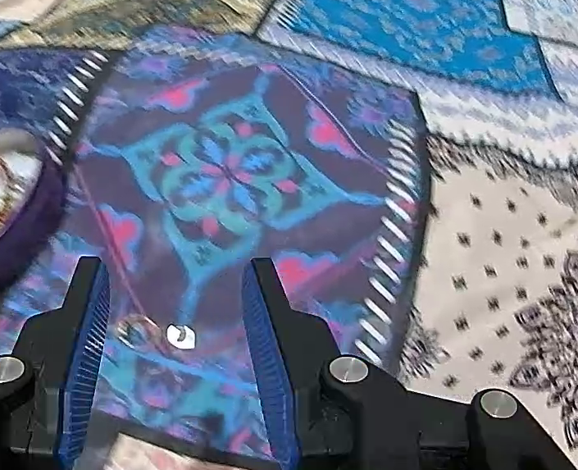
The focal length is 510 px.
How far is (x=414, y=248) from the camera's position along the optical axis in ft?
0.819

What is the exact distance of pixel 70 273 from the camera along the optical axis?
0.813 feet

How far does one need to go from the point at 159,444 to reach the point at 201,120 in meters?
0.173

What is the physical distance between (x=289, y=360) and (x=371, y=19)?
421mm

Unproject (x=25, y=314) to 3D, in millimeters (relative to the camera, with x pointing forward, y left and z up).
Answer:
(234, 132, -45)

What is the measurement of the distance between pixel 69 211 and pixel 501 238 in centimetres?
23.5

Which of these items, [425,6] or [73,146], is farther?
[425,6]

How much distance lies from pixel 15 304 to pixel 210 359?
10.6 centimetres

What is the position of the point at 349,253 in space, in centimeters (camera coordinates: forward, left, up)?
(24.8, -3.0, -1.0)

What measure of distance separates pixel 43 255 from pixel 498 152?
0.896 feet

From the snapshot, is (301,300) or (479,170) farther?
(479,170)

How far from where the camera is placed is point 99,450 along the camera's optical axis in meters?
0.204

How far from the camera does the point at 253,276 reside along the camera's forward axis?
0.383ft

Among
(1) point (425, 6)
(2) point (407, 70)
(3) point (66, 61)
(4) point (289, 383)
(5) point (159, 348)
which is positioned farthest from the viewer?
(1) point (425, 6)

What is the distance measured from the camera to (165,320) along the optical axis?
241mm

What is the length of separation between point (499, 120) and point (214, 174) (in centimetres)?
21.4

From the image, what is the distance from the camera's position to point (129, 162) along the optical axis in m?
0.264

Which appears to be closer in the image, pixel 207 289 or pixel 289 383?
pixel 289 383

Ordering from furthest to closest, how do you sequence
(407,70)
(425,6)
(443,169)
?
1. (425,6)
2. (407,70)
3. (443,169)

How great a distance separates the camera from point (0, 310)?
23.2cm

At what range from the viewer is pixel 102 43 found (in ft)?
1.021

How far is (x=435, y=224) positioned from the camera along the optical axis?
0.252 meters

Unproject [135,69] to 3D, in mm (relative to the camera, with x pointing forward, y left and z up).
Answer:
(293, 94, 103)
